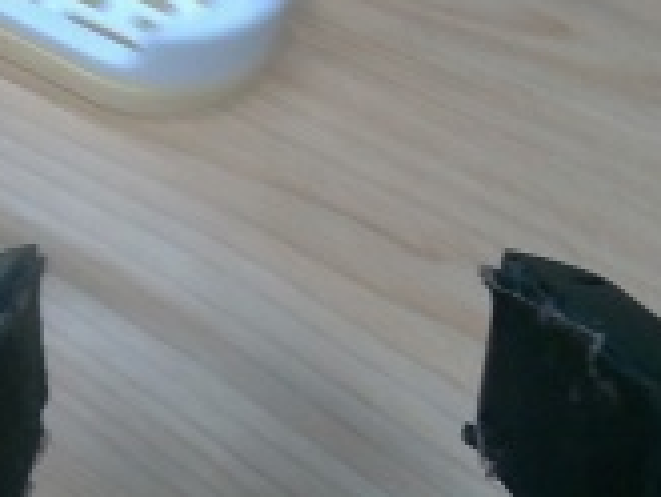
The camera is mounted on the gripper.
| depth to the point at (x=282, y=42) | 246 millimetres |
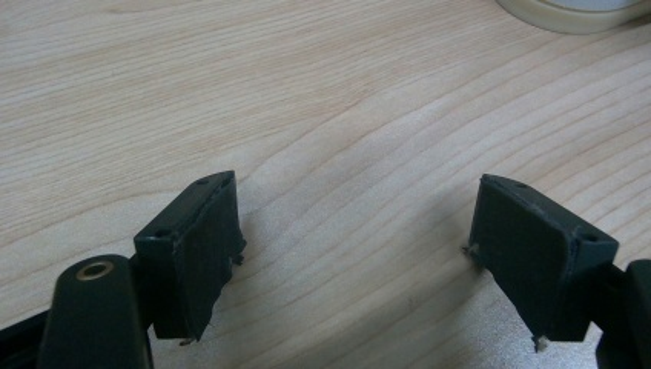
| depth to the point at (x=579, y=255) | 63 millimetres |
